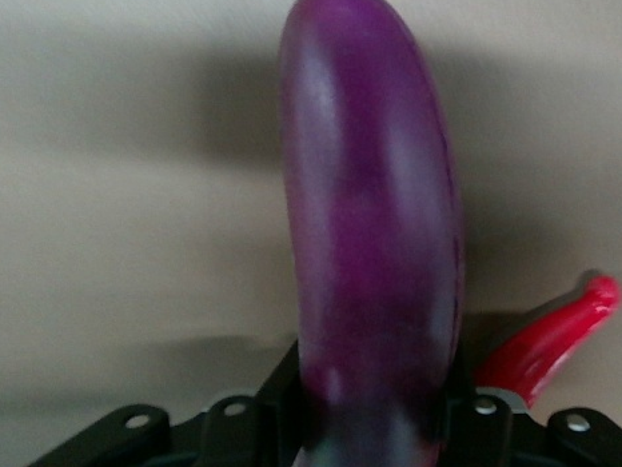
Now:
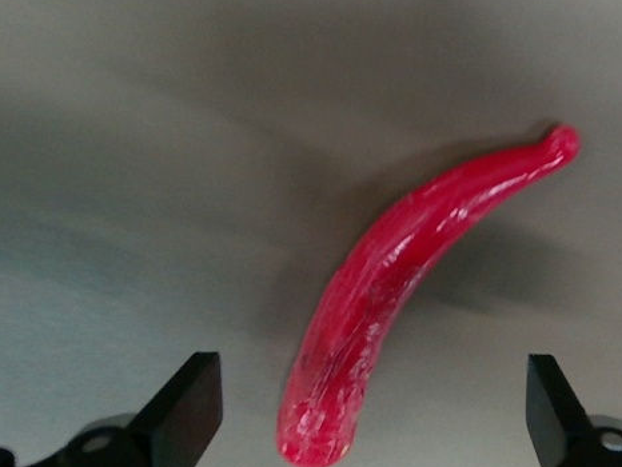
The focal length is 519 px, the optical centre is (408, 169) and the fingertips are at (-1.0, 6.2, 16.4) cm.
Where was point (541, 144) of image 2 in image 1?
[588, 297]
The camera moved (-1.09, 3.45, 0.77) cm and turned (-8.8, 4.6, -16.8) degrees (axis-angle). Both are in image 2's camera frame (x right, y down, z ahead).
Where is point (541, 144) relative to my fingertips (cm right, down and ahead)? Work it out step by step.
Same point in image 1: (588, 297)
Lens distortion: small
With the camera's turn undone = (588, 297) rotated by (8.8, -4.6, 16.8) degrees = (507, 252)
Parallax in y = 252 - 144 = 108 px
Pixels from centre = 252 - 169 = 83 px
Depth = (focal length * move down - pixels from centre * move ahead) / parallax = (519 * 3.45 - 83 * 0.77) / 108 = (1790.55 - 63.91) / 108 = 1726.64 / 108 = 16.0 cm
Right of the camera = (x - centre x) * depth / focal length = (541 - 408) * 16.0 / 519 = 4.1 cm
Down from the camera = (y - centre y) * depth / focal length = (144 - 169) * 16.0 / 519 = -0.8 cm
From the fingertips = (right, down, depth) - fingertips = (4.1, -0.8, 16.0) - (-1.0, 6.2, 16.4) = (5.1, -7.0, -0.4) cm
Between the fingers? no
